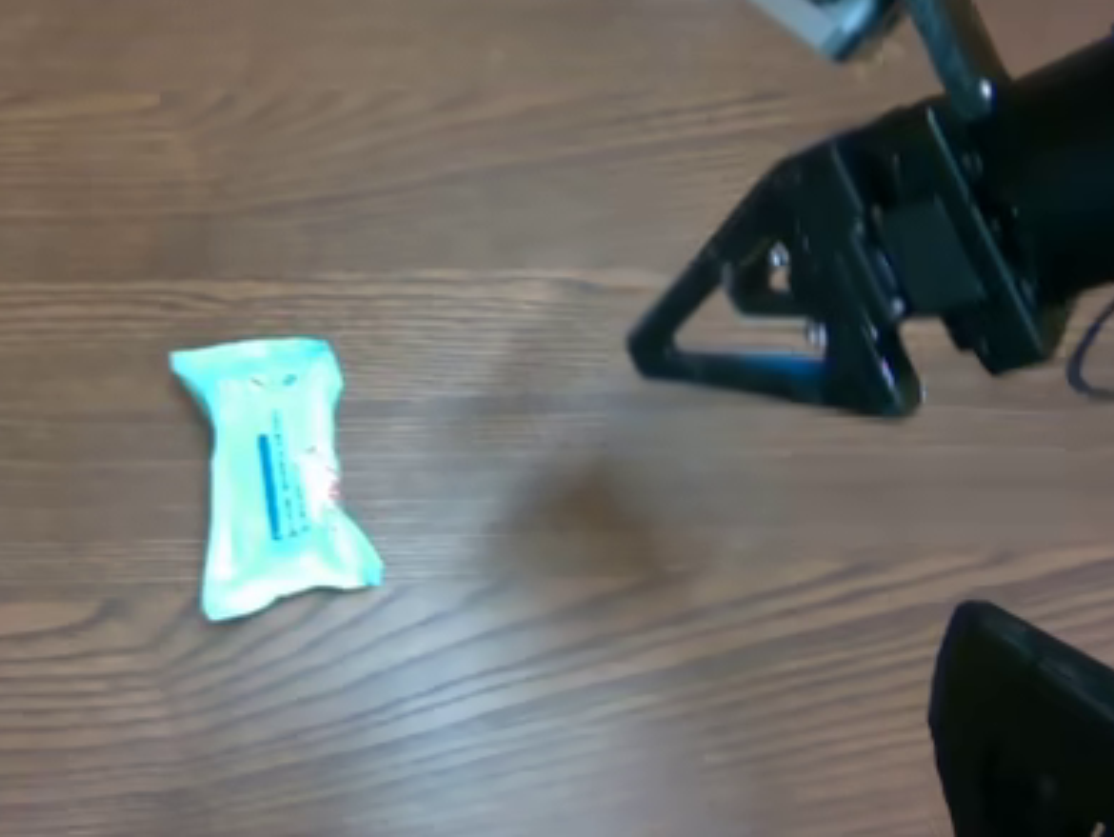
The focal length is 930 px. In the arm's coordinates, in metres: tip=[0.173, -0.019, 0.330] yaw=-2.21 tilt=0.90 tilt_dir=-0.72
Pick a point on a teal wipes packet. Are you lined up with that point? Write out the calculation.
Teal wipes packet: at (289, 547)
Where the gripper would land if lowered straight down: (350, 732)
Offset right in the picture ≈ -0.031 m
Offset up in the picture ≈ 0.073 m
Picture right, in the arm's axes = (cos(yaw), sin(yaw)) = (cos(-2.21), sin(-2.21)) = (-0.597, -0.803)
Picture up, in the arm's axes = (-sin(yaw), cos(yaw)) = (0.803, -0.597)
Move = offset right * picture right + offset up * picture up = -0.031 * (-0.597, -0.803) + 0.073 * (0.803, -0.597) = (0.077, -0.019) m
Target = tip + move = (0.173, -0.019) + (0.077, -0.019) = (0.250, -0.038) m
Distance to move = sqrt(0.077^2 + (-0.019)^2) = 0.079 m
Lined up (within 0.02 m)? 0.079 >= 0.02, so no
